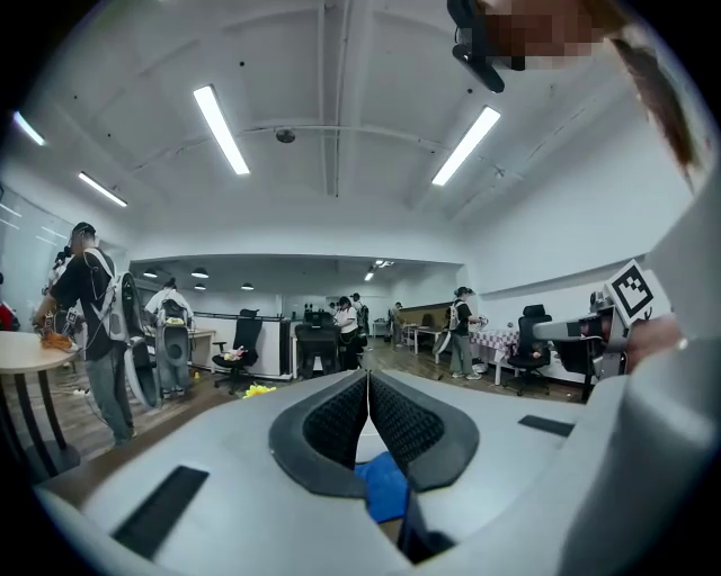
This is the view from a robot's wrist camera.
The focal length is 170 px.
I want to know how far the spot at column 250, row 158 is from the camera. It's 202.8 cm away.
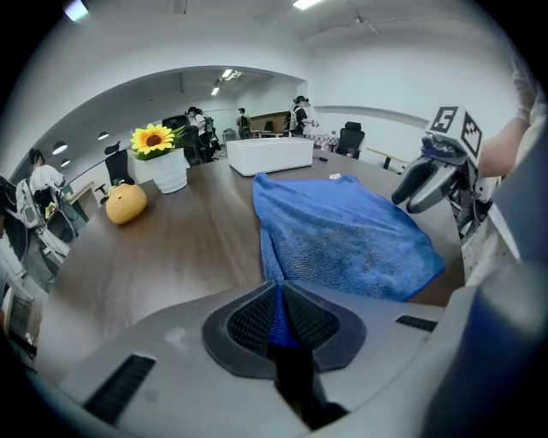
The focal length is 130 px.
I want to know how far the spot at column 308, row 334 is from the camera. It's 7.7 cm away.
